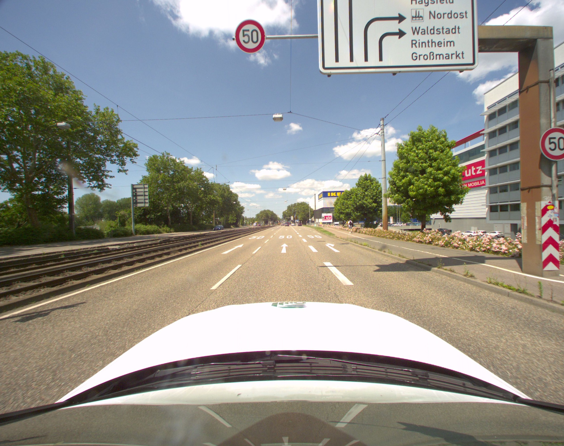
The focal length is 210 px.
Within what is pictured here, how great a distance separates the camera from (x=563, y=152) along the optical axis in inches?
190

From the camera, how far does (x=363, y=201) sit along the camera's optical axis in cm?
2572

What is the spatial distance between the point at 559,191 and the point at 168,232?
208 ft

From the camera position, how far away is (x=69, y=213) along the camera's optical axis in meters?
22.8

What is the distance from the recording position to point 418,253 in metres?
9.22

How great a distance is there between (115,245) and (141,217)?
95.3 ft

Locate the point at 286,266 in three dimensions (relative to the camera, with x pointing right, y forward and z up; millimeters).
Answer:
(16, 7664, -1604)

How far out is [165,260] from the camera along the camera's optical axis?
8952 millimetres

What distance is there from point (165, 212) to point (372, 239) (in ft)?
134

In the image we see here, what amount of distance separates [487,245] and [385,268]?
5092 mm

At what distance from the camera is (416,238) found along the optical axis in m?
12.9

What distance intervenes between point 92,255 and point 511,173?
56067mm

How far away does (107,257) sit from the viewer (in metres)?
11.1

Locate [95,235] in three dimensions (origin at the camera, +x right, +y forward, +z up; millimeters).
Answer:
(-22762, 25216, -1605)

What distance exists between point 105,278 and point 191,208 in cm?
5324

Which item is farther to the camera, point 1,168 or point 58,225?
point 58,225

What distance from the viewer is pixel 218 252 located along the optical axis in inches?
469

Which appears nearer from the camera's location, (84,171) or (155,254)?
(155,254)

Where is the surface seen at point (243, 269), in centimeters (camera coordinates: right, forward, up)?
(-150, 741, -164)

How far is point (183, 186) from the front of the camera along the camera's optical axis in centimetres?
4340

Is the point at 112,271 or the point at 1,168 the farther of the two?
the point at 1,168

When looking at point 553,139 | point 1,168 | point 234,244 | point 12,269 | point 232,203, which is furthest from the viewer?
point 232,203

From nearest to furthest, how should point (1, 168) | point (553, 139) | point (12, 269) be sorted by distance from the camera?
point (553, 139)
point (12, 269)
point (1, 168)
